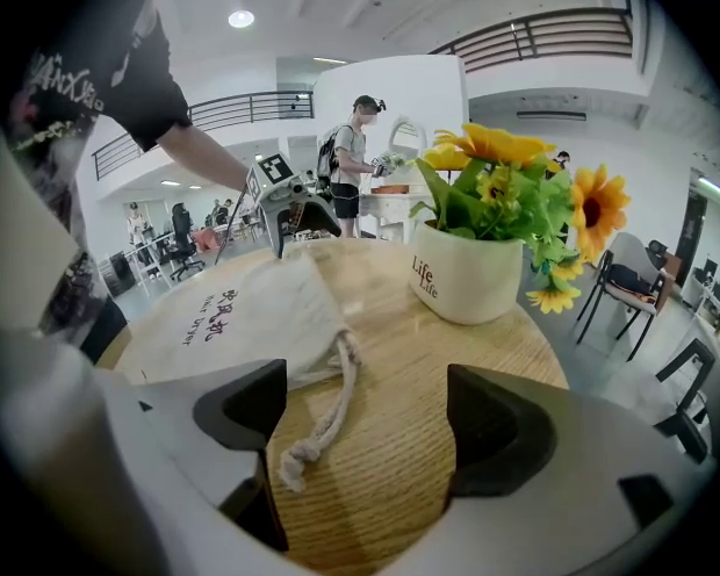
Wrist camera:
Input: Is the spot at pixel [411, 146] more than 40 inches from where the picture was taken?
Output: yes
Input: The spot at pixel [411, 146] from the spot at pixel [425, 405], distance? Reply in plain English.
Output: The segment joining the spot at pixel [411, 146] and the spot at pixel [425, 405] has a length of 85.2 inches.
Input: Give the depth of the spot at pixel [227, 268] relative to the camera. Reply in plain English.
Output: The photo places the spot at pixel [227, 268] at a depth of 13.0 inches.
